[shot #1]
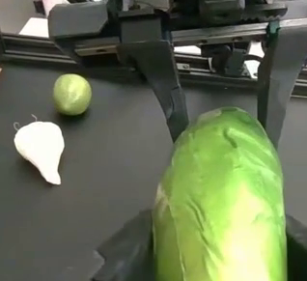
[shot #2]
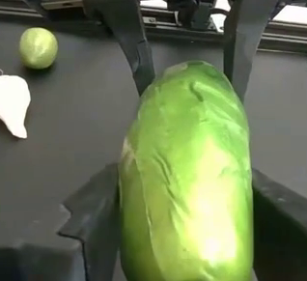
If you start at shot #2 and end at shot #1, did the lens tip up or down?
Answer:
up
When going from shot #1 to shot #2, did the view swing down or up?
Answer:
down
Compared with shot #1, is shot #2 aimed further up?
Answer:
no
